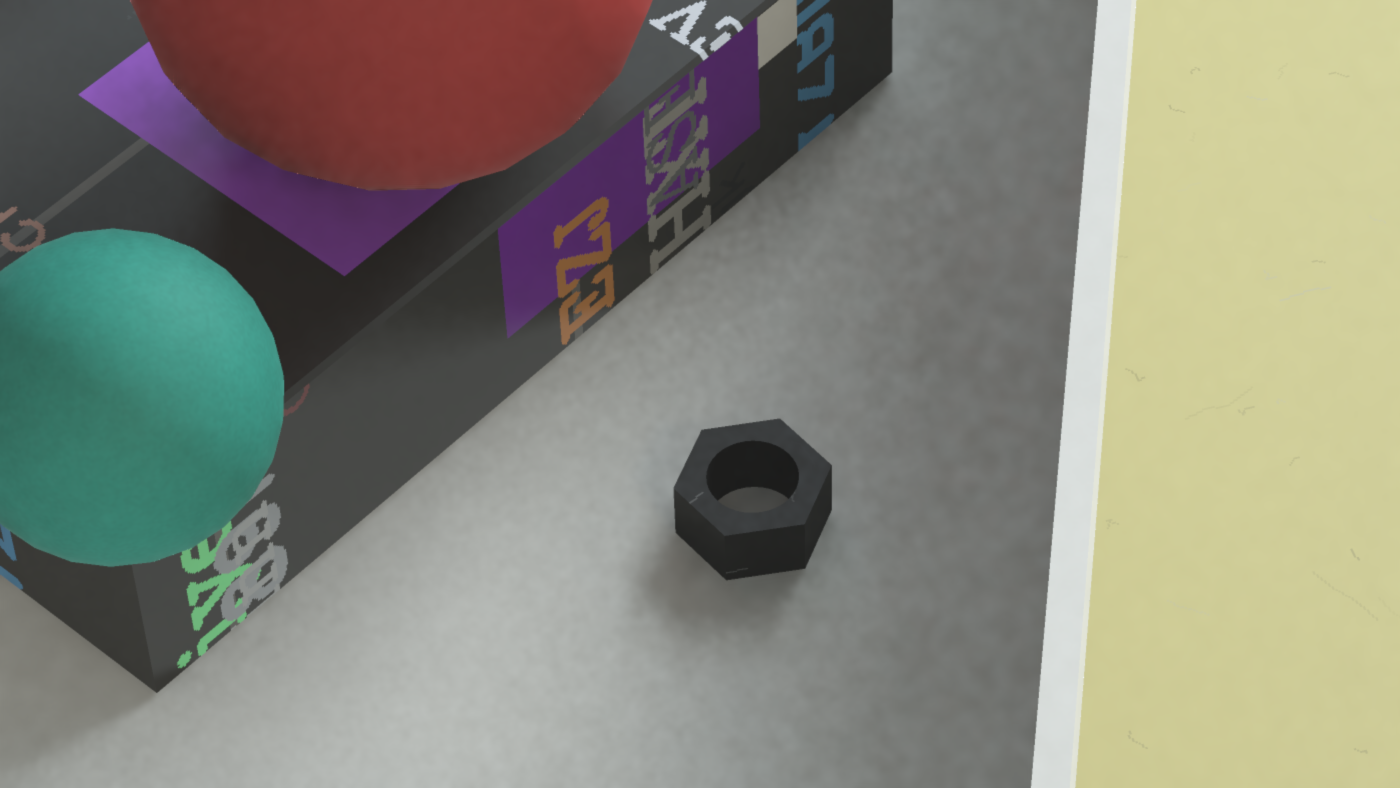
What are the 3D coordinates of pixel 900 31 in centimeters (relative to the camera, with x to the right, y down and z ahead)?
(3.1, -5.6, 69.5)

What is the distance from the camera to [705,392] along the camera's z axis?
0.649 m

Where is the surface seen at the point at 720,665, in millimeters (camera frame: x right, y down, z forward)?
(3, 37, 618)

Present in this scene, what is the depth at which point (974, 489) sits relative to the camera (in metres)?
0.637

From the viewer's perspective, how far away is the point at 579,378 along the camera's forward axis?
2.138 feet

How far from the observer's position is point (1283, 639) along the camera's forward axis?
622 millimetres

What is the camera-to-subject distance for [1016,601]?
2.046ft

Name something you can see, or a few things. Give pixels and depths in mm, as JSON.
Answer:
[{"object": "ball", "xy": [130, 397], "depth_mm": 555}]

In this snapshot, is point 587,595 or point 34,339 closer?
point 34,339

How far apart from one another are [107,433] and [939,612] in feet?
0.419

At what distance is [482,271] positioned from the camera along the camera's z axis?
0.625 meters

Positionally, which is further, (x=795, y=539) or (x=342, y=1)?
(x=795, y=539)

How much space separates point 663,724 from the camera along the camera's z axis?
61.2 centimetres

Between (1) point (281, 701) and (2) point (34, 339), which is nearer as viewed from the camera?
(2) point (34, 339)

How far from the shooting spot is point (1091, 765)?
609 mm

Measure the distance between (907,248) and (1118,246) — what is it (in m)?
0.031
